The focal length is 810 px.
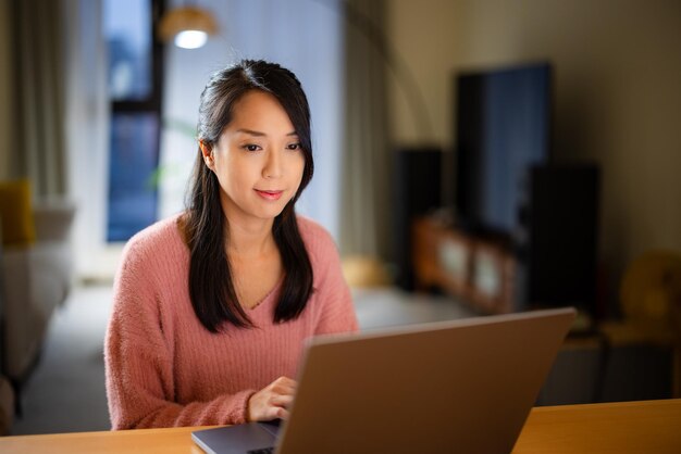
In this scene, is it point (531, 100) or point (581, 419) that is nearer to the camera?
point (581, 419)

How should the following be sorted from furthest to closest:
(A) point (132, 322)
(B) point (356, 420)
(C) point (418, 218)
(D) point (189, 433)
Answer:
(C) point (418, 218) > (A) point (132, 322) > (D) point (189, 433) > (B) point (356, 420)

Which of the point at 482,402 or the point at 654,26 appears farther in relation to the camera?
the point at 654,26

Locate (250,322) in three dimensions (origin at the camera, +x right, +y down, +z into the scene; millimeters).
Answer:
(-159, 169, 1437)

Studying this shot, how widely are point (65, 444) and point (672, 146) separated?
2.71 metres

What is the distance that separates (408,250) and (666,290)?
229 centimetres

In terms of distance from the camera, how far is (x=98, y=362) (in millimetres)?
3545

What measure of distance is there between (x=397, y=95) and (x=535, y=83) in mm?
1780

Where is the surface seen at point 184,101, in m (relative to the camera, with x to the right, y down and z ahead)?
(-1.00, -0.80, 5.16)

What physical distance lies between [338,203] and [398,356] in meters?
4.52

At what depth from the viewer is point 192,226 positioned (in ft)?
4.75

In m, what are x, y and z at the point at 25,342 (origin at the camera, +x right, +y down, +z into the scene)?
(-1.24, 0.46, 3.18)

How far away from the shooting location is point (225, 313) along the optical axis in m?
1.41

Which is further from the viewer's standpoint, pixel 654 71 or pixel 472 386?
pixel 654 71

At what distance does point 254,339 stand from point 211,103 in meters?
0.42

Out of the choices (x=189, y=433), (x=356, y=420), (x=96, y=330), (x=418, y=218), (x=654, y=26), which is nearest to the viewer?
(x=356, y=420)

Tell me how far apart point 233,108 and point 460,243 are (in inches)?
122

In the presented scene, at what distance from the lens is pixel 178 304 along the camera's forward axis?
139cm

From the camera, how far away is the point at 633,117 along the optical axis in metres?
3.39

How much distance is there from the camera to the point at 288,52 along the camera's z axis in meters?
5.20

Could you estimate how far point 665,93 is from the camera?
10.4ft

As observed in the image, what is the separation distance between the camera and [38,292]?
3.37 metres

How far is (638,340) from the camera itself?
285 centimetres
